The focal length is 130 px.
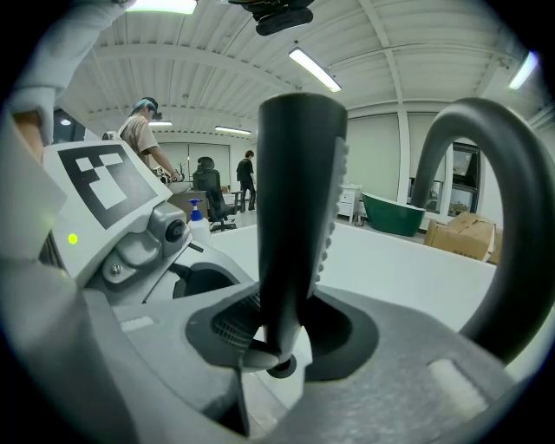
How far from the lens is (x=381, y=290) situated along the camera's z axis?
45.6cm

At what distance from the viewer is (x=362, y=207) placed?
2.88 metres

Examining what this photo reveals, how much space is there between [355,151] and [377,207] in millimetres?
1648

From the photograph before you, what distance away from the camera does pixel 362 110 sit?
2353mm

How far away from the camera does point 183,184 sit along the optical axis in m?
1.05

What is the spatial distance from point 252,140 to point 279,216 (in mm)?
6063

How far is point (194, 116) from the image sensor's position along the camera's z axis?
2.62 metres

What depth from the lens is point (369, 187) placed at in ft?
9.15

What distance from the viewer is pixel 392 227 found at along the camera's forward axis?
79.46 inches

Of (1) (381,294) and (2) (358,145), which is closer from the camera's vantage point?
(1) (381,294)

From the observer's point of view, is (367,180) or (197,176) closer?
(197,176)

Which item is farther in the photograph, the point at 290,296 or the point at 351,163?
the point at 351,163

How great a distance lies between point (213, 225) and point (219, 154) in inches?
152.98

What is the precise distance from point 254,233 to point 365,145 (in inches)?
135.62

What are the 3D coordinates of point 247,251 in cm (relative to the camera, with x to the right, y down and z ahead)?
(-15.6, 15.9, 59.7)

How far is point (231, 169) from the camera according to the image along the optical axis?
16.830ft

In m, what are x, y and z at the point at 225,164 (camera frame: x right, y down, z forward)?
(-2.247, -2.176, 4.939)
